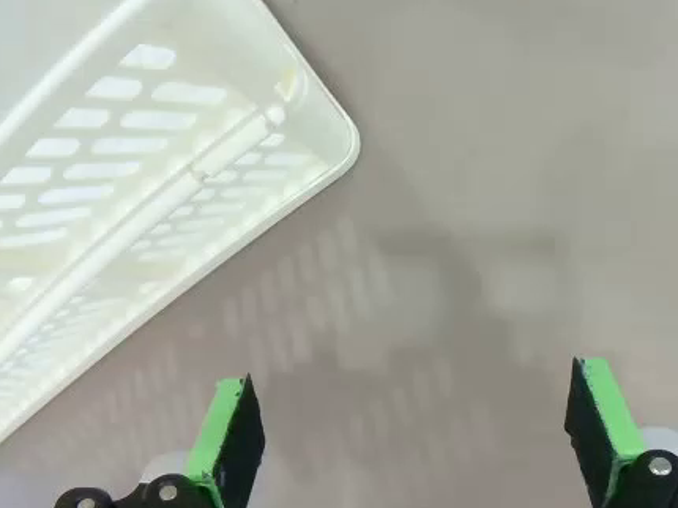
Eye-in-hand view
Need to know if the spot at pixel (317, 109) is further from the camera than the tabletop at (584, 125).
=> No
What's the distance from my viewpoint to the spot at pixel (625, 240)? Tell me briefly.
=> Maybe 22.6 cm.
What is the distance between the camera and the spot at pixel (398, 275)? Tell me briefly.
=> 24.8 cm, roughly.
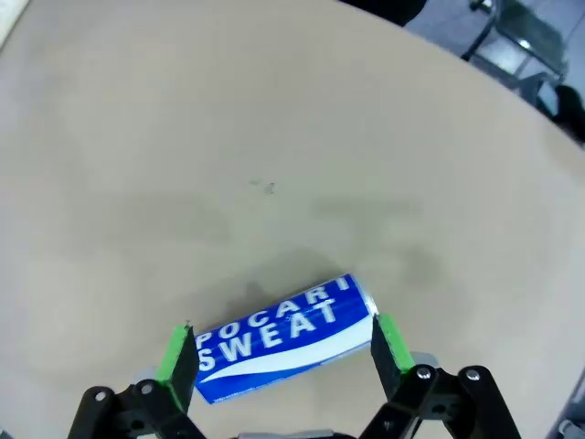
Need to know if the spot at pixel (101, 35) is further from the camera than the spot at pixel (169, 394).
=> Yes
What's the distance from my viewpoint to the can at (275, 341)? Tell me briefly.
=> Maybe 19.9 cm.
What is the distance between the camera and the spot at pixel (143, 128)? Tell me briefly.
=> 24.9 cm, roughly.
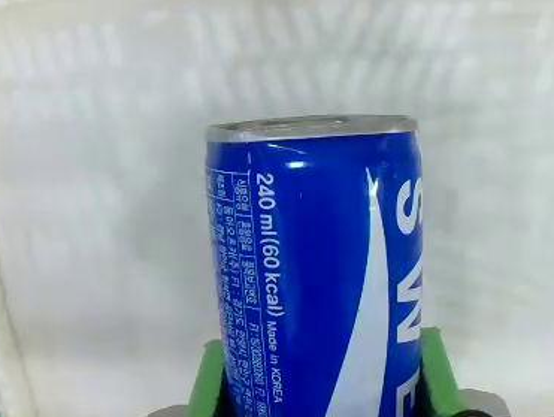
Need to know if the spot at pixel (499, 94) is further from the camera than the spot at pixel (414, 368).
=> Yes
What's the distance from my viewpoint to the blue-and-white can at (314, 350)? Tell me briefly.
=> Maybe 11.0 cm.
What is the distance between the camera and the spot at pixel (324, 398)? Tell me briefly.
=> 11.3 cm, roughly.
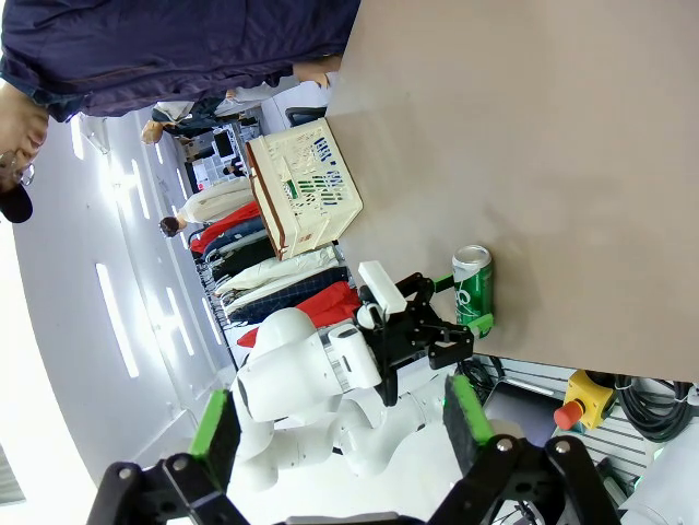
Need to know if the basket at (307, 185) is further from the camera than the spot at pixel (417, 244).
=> Yes
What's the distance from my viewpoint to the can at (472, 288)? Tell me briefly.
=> Maybe 49.8 cm.
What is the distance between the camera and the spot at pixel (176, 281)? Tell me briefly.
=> 566.6 cm, roughly.
